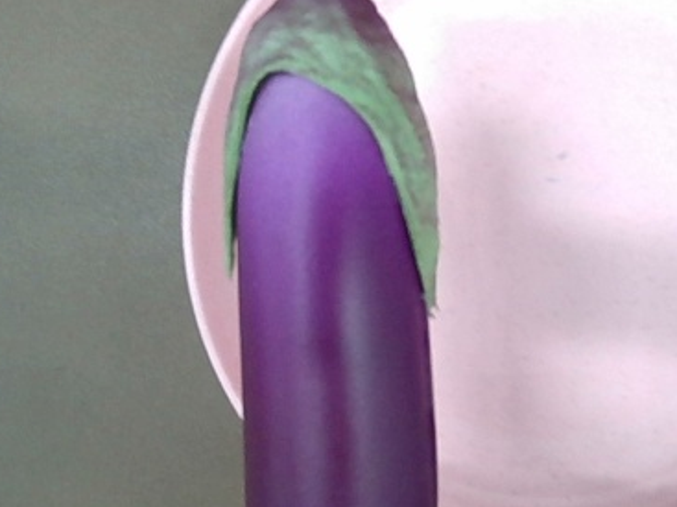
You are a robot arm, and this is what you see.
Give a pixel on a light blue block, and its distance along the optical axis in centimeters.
I can't see the light blue block here.
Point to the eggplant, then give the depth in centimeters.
x=336, y=364, 10.5 cm
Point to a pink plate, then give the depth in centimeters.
x=663, y=235, 19.5 cm
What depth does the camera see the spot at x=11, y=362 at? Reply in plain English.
Depth: 24.8 cm.
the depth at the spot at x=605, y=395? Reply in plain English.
Close to 19.8 cm.
